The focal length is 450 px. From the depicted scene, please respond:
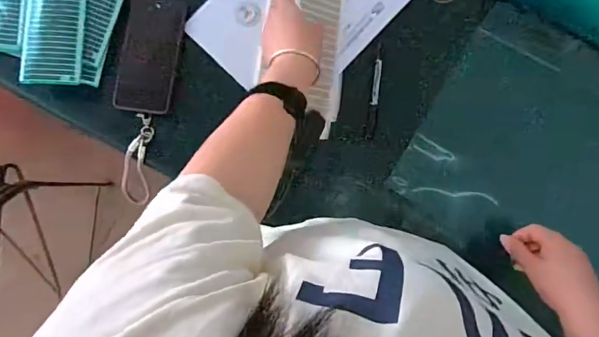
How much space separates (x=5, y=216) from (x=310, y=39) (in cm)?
81.0

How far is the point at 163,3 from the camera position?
62.5 cm

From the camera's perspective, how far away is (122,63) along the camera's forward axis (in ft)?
2.042

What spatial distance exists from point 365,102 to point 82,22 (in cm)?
40.5

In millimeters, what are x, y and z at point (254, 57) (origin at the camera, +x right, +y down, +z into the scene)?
(-65, -161, 651)

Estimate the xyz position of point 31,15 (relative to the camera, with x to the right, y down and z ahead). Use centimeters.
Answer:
(-36.8, -21.0, 61.6)

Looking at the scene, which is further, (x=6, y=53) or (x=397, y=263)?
(x=6, y=53)

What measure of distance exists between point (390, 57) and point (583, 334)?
0.408 meters

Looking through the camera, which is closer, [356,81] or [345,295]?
[345,295]

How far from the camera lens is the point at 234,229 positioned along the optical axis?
32.7cm

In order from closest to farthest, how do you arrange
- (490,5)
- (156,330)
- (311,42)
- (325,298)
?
(156,330) < (325,298) < (311,42) < (490,5)

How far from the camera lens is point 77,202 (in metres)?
1.163

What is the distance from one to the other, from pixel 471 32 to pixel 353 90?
18.5cm

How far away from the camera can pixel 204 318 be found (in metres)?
0.212

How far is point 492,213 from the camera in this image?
661mm

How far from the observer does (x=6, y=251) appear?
38.65 inches

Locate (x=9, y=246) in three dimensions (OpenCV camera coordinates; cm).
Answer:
(-64.2, 17.3, 99.0)

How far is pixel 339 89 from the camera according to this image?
627mm

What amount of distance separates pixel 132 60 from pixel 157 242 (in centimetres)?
40.5

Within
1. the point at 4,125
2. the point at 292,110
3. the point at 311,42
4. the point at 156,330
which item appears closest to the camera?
the point at 156,330

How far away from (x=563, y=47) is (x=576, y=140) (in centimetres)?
13.9

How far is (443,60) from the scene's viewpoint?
64.5 centimetres

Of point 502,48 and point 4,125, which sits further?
point 4,125
